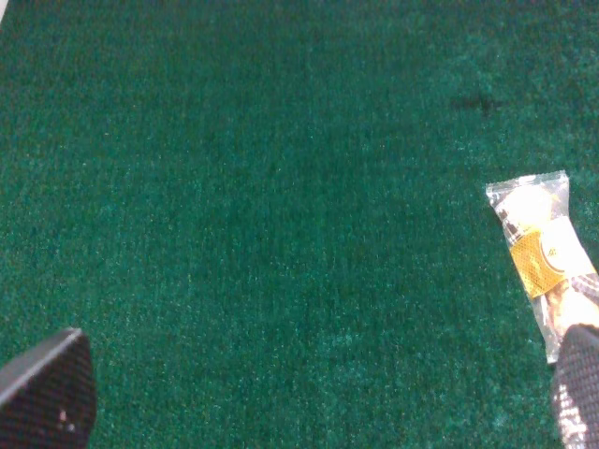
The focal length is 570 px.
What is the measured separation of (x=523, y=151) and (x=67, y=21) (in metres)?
0.451

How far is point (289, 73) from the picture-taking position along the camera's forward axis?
1.742 ft

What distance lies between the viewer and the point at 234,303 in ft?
1.323

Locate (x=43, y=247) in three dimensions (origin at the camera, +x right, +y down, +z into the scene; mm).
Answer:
(-193, 15, 425)

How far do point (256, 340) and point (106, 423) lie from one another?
10.6 cm

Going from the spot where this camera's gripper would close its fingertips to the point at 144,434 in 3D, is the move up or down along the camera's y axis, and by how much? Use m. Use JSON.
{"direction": "down", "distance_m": 0.098}

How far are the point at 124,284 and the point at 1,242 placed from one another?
0.333 ft

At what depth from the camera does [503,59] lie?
54.3cm

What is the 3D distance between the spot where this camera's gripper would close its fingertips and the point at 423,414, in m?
0.269

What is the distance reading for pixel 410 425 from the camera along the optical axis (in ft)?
1.189

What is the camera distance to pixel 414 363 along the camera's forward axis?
38.4cm

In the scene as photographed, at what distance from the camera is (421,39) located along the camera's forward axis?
55.7cm

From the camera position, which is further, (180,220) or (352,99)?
(352,99)

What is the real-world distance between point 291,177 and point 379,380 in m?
0.178

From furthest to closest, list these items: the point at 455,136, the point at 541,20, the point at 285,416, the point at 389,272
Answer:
the point at 541,20 > the point at 455,136 > the point at 389,272 > the point at 285,416

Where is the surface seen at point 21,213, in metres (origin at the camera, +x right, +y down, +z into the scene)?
(-0.217, -0.010, 0.441)

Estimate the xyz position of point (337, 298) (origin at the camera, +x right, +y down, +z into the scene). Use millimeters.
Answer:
(24, 52, 408)

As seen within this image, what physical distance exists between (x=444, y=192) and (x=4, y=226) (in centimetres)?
34.2

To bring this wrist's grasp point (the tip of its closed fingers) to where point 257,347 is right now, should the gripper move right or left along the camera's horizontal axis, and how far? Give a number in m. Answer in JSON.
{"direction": "left", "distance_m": 0.035}

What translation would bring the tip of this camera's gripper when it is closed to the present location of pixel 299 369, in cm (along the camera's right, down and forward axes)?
(-0.7, 6.5, 25.5)

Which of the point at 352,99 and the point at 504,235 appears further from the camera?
the point at 352,99

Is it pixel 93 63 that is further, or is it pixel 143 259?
pixel 93 63

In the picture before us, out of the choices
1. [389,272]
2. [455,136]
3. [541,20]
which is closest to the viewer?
[389,272]

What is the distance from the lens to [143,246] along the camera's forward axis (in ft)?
1.401

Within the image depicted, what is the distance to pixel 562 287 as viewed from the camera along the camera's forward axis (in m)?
0.386

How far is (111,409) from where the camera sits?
36.1 centimetres

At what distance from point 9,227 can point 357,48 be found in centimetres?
34.5
